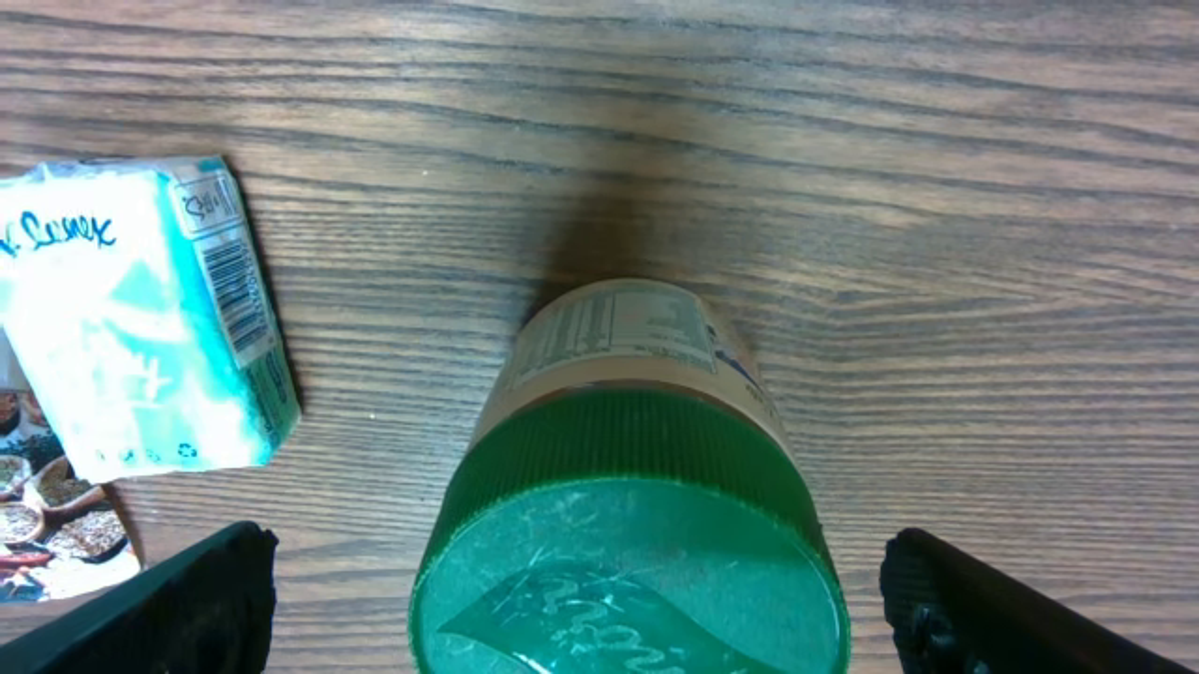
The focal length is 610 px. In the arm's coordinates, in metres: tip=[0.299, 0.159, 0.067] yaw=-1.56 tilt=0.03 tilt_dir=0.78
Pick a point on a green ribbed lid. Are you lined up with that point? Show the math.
Green ribbed lid: pixel (626, 555)
Where the gripper would land: (592, 557)
Gap right in the picture ≈ 0.004 m
Gap up in the picture ≈ 0.012 m
Picture right, in the arm's axes = (cos(yaw), sin(yaw)) = (cos(-1.56), sin(-1.56)) = (0.011, -1.000)
Picture up, in the arm's axes = (-sin(yaw), cos(yaw)) = (1.000, 0.011)
Move = gap right · picture right + gap up · picture up = 0.004 · (0.011, -1.000) + 0.012 · (1.000, 0.011) = (0.012, -0.004) m
Target = tip + move = (0.299, 0.159) + (0.012, -0.004) = (0.311, 0.155) m
Distance to move = √(0.012² + (-0.004)²) = 0.013 m
Lined up (within 0.02 m)? 0.013 < 0.02, so yes
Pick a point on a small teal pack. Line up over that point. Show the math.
Small teal pack: pixel (135, 302)
Where the gripper would land: (592, 557)
Gap right in the picture ≈ -0.105 m
Gap up in the picture ≈ 0.022 m
Picture right, in the arm's axes = (cos(yaw), sin(yaw)) = (cos(-1.56), sin(-1.56)) = (0.011, -1.000)
Picture up, in the arm's axes = (-sin(yaw), cos(yaw)) = (1.000, 0.011)
Move = gap right · picture right + gap up · picture up = -0.105 · (0.011, -1.000) + 0.022 · (1.000, 0.011) = (0.021, 0.105) m
Target = tip + move = (0.299, 0.159) + (0.021, 0.105) = (0.320, 0.264) m
Distance to move = √(0.021² + 0.105²) = 0.107 m
Lined up already (within 0.02 m)? 0.107 ≥ 0.02, so no
